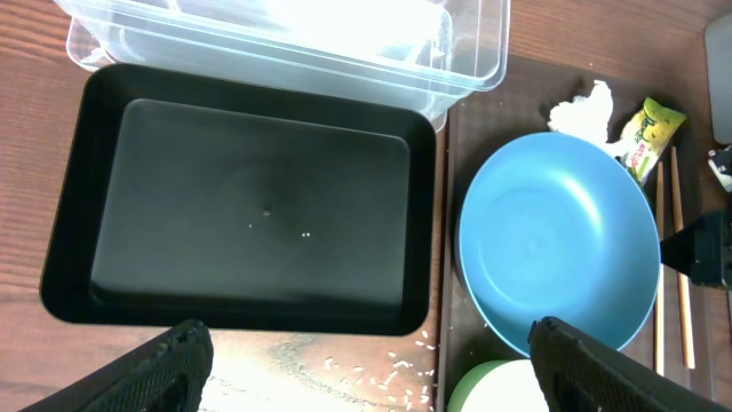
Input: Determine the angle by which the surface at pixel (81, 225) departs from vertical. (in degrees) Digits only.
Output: 12
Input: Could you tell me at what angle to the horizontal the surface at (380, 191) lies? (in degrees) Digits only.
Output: 0
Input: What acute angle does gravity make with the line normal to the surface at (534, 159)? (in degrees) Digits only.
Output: 53
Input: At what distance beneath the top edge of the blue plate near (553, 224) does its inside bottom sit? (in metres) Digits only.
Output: 0.044
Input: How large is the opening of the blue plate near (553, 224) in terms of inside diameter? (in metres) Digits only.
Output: 0.190
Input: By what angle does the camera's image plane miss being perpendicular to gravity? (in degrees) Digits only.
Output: 15
